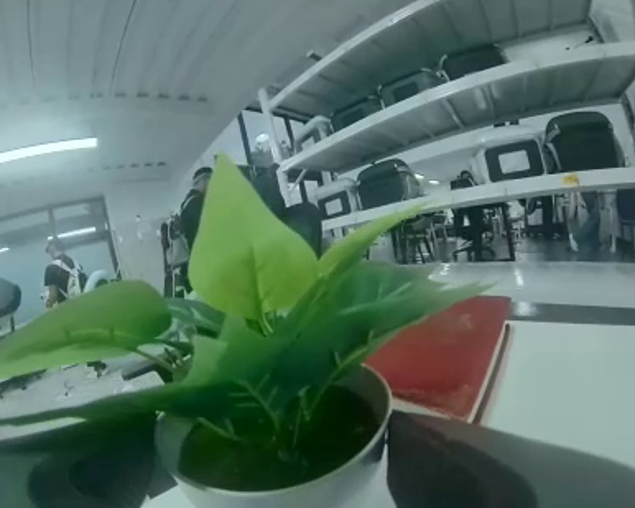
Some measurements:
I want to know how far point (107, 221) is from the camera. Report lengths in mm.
3125mm or so.
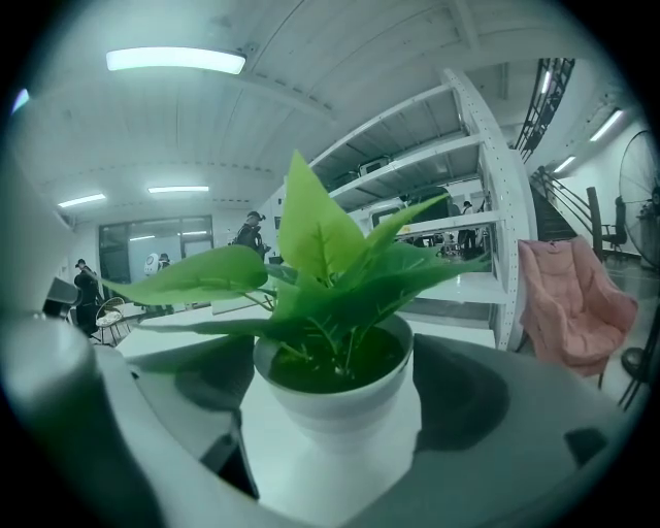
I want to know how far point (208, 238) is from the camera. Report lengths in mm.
3742mm or so.
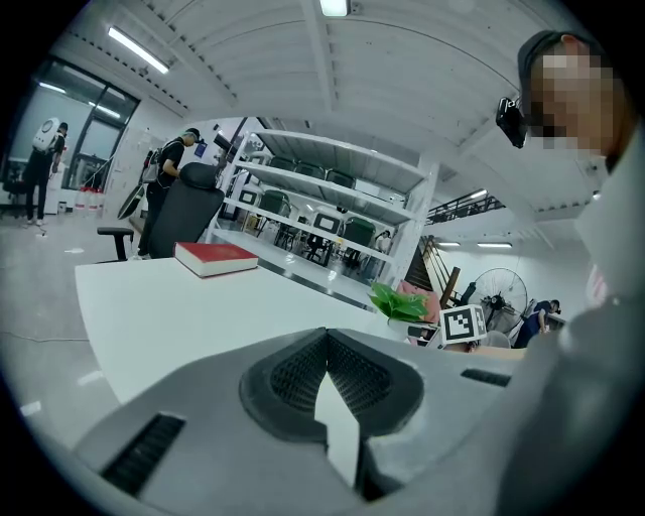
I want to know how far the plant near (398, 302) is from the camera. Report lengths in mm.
343mm or so.
